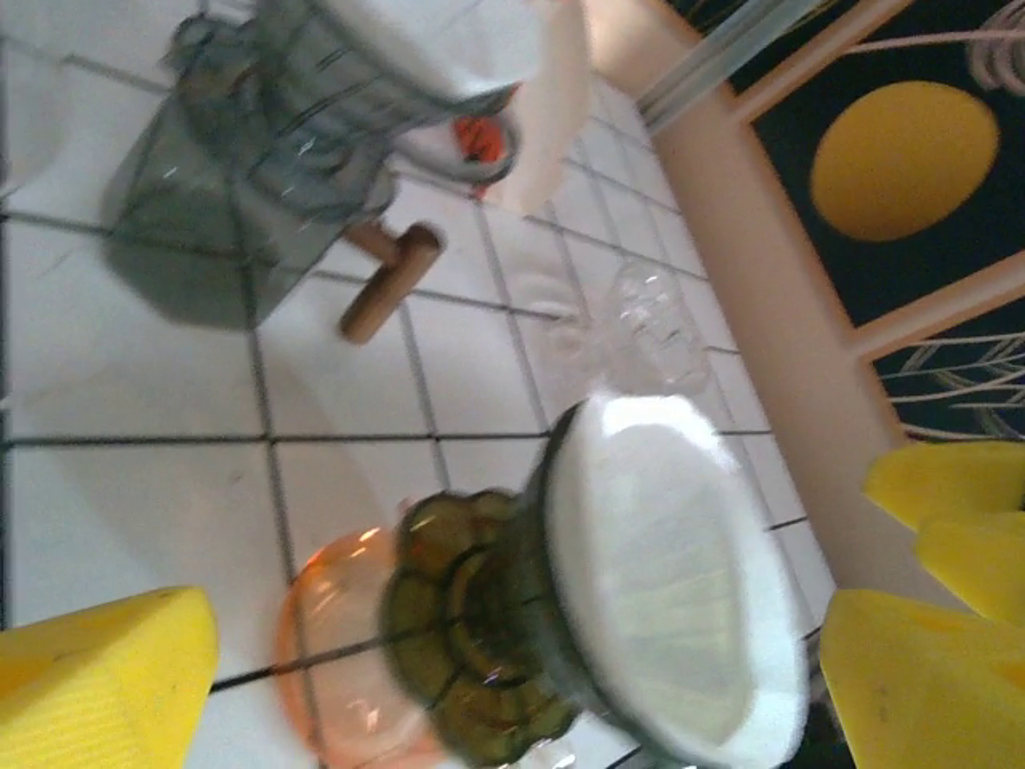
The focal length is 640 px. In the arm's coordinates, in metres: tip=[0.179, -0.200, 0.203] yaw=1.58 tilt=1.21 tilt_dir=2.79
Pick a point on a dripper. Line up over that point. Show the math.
Dripper: pixel (481, 625)
Where the gripper would land: (114, 730)
Error right in the image: about 0.076 m
Error up in the image: about 0.030 m
Image right, in the arm's axes = (cos(yaw), sin(yaw)) = (cos(1.58), sin(1.58)) = (-0.009, 1.000)
Image up, in the arm's axes = (-sin(yaw), cos(yaw)) = (-1.000, -0.009)
Move = error right * image right + error up * image up = 0.076 * (-0.009, 1.000) + 0.030 * (-1.000, -0.009) = (-0.031, 0.076) m
New position = tip + move = (0.179, -0.200) + (-0.031, 0.076) = (0.148, -0.124) m
Distance to move = sqrt((-0.031)^2 + 0.076^2) = 0.082 m
Lined up already (within 0.02 m)? 0.082 >= 0.02, so no
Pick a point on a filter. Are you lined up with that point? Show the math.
Filter: pixel (683, 561)
Where the gripper would land: (114, 730)
Error right in the image: about 0.104 m
Error up in the image: about 0.043 m
Image right, in the arm's axes = (cos(yaw), sin(yaw)) = (cos(1.58), sin(1.58)) = (-0.009, 1.000)
Image up, in the arm's axes = (-sin(yaw), cos(yaw)) = (-1.000, -0.009)
Move = error right * image right + error up * image up = 0.104 * (-0.009, 1.000) + 0.043 * (-1.000, -0.009) = (-0.044, 0.104) m
New position = tip + move = (0.179, -0.200) + (-0.044, 0.104) = (0.135, -0.096) m
Distance to move = sqrt((-0.044)^2 + 0.104^2) = 0.113 m
Lined up (within 0.02 m)? 0.113 >= 0.02, so no
